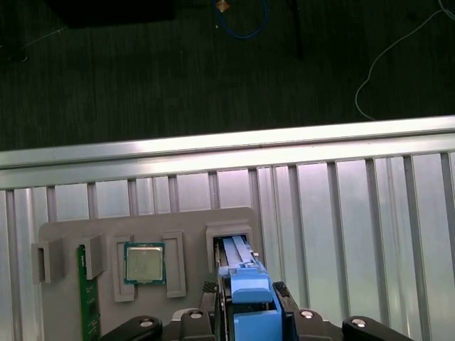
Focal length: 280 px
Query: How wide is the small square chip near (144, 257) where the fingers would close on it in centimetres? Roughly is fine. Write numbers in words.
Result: Four centimetres.
